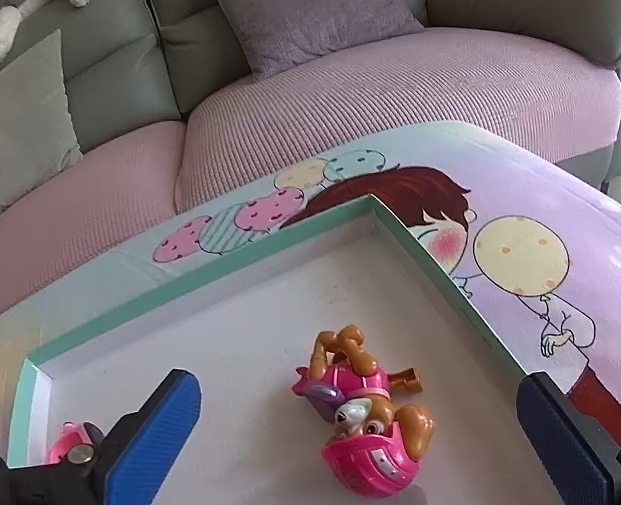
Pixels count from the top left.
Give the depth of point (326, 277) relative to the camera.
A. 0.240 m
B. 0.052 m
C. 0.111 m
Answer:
A.
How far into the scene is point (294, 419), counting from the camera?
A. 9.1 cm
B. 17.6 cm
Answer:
B.
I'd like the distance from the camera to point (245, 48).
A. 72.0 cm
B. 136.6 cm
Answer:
A.
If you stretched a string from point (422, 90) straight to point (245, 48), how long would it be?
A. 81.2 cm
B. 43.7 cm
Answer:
B.
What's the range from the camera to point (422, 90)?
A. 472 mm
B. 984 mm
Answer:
A.
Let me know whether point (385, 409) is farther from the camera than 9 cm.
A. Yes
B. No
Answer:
A.
